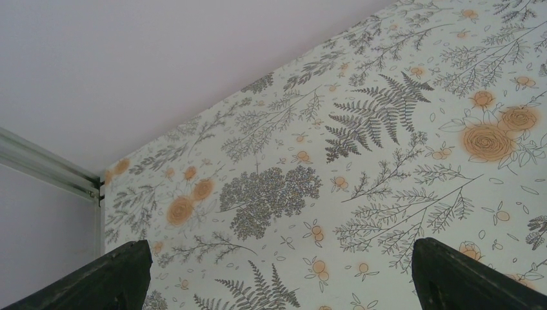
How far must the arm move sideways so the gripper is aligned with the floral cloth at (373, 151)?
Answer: 10.8 cm right
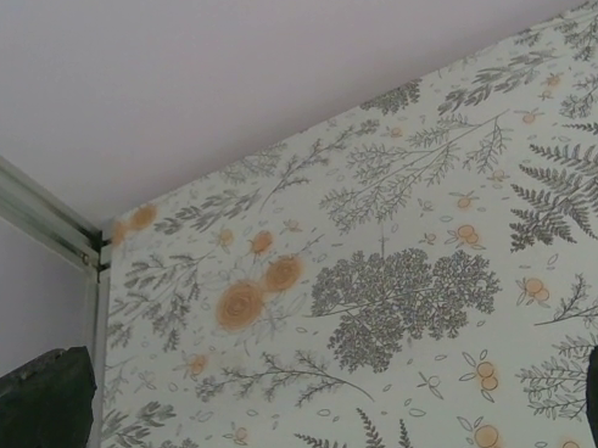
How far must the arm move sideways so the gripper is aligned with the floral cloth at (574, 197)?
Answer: 16.1 cm right
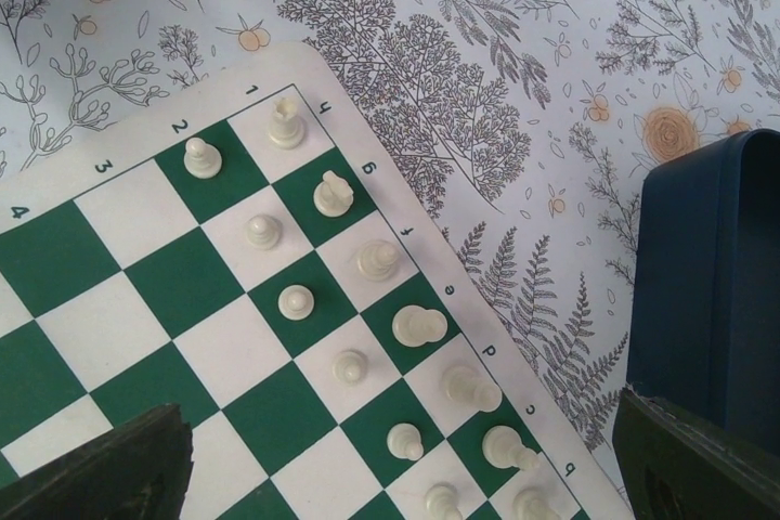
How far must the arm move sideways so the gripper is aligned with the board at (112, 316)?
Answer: 12.8 cm left
